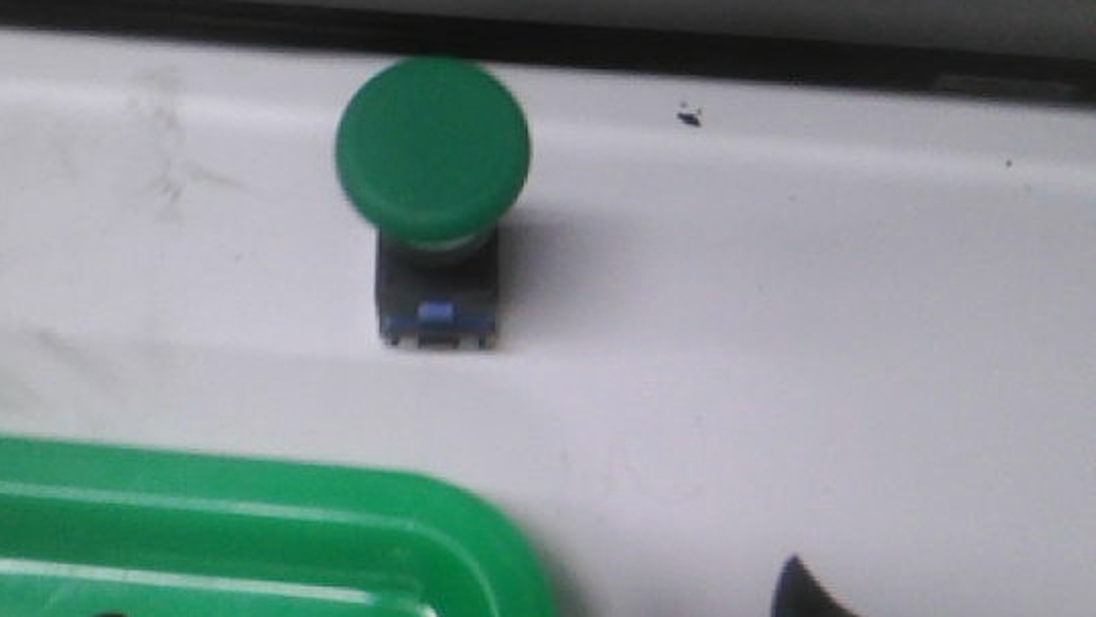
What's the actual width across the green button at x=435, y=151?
Approx. 3.7 cm
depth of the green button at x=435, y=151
Approx. 19.4 cm
